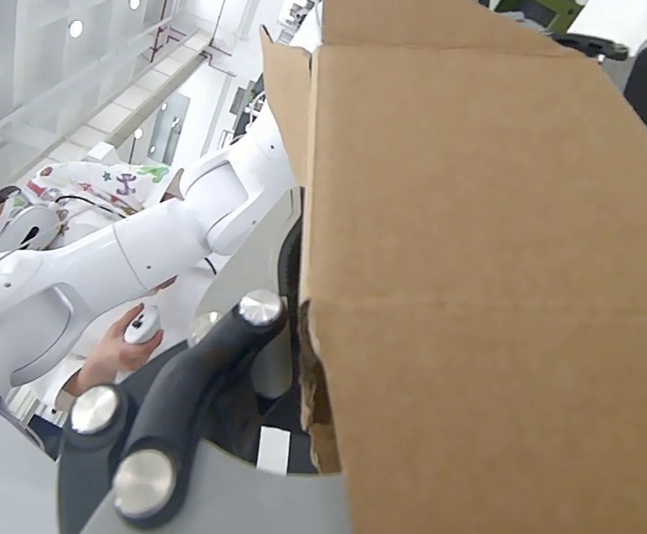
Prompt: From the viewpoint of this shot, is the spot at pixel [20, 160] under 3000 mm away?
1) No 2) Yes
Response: 1) No

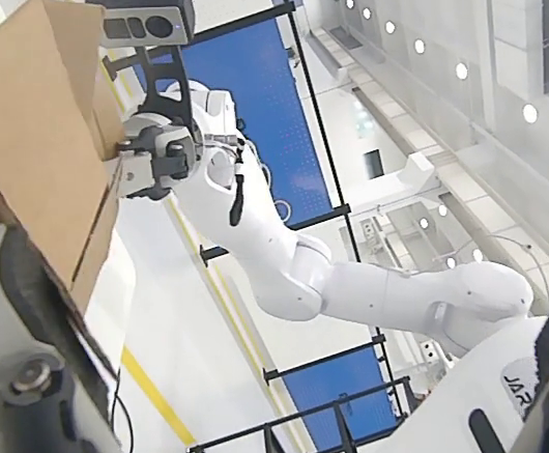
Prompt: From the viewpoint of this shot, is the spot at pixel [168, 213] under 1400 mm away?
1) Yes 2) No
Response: 2) No

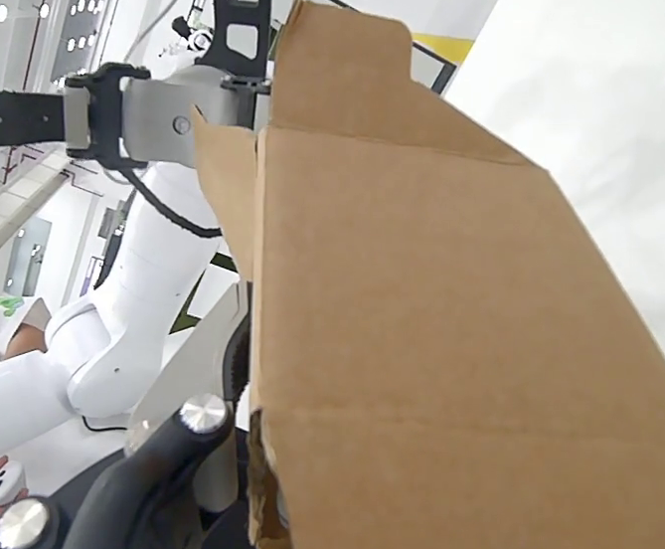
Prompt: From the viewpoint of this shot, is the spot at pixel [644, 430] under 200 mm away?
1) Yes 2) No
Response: 1) Yes

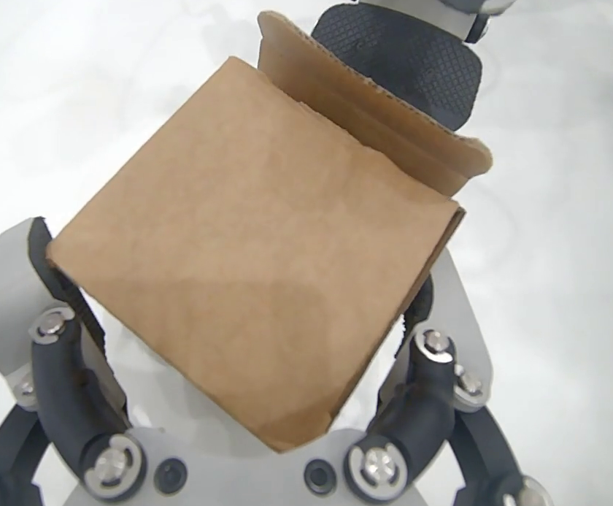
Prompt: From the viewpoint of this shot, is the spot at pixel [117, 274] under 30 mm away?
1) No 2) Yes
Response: 1) No

